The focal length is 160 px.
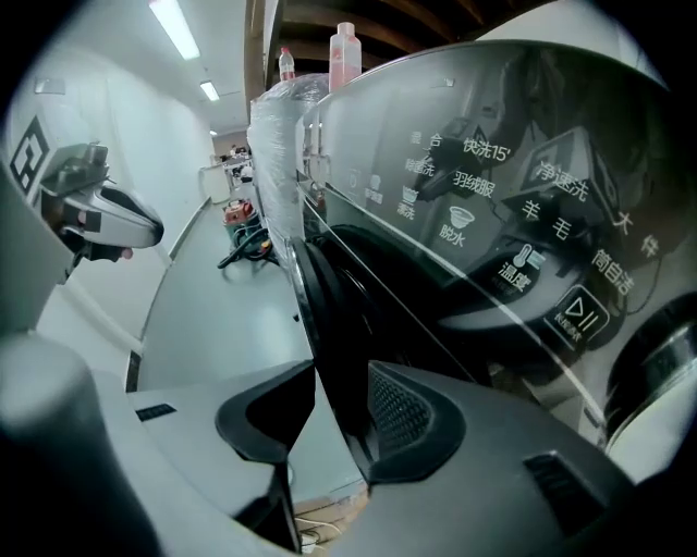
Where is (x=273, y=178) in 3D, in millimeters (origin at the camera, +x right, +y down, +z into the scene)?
(-300, -424, 591)

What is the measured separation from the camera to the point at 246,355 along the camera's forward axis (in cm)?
75.0

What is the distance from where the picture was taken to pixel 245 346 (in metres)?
0.785

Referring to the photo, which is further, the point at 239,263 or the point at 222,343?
the point at 239,263

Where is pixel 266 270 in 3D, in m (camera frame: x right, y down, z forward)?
(-0.622, -0.081, 1.211)

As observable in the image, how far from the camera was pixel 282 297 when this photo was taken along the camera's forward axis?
1.032m

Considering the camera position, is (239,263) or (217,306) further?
(239,263)

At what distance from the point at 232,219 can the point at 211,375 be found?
1076 mm

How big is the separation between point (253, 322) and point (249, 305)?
14.4 cm

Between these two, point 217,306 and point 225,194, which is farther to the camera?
point 225,194

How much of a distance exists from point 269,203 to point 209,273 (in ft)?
3.149

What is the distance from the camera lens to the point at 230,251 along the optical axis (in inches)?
51.65

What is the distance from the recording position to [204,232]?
66.89 inches

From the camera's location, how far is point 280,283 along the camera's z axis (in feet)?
3.669

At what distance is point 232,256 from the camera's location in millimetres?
1002

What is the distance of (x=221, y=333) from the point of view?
82.2 centimetres

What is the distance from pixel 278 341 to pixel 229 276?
29.31 inches
